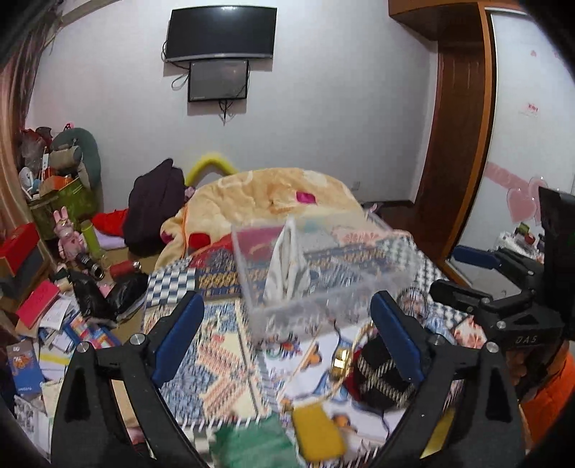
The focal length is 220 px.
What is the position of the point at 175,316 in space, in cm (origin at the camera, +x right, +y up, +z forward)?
(-5.0, -3.7, 8.4)

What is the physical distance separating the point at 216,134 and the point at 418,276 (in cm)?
149.7

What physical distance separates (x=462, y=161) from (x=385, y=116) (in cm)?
86.4

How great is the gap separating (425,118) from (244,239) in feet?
8.203

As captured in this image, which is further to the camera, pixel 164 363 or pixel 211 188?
pixel 211 188

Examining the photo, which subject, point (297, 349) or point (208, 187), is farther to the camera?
point (208, 187)

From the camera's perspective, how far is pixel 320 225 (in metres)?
0.383

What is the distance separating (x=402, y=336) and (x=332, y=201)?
0.867 m

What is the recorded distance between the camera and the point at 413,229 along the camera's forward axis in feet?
6.444

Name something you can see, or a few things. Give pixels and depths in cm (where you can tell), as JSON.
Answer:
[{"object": "beige blanket", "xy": [273, 194], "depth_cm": 85.5}, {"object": "clear plastic bin", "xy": [323, 310]}, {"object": "white cloth", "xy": [286, 266], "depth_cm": 29.4}, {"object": "green cloth", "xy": [252, 446]}, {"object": "wooden door", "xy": [456, 144], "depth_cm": 154.8}, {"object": "dark garment", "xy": [155, 209], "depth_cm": 72.8}]

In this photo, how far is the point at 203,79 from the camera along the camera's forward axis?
1.095 meters

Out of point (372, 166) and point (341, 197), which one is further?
point (372, 166)

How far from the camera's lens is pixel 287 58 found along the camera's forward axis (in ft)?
4.035

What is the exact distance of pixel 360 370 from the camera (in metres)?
0.183

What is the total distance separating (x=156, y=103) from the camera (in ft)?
3.674

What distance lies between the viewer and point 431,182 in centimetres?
199.0

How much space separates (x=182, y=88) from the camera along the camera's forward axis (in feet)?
3.723

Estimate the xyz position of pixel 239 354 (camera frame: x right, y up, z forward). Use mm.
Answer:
(-60, -148, 236)
